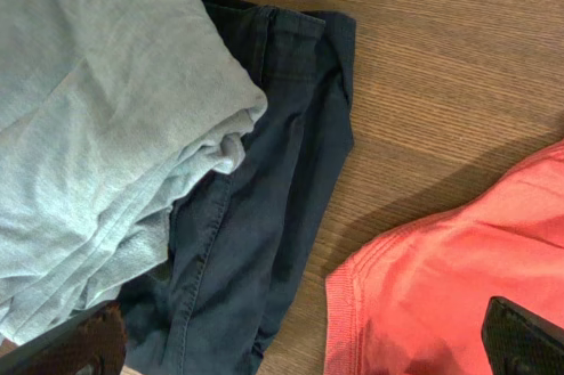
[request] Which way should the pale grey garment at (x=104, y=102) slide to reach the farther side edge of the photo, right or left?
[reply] Right.
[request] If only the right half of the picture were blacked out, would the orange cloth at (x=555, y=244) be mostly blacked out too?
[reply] Yes.
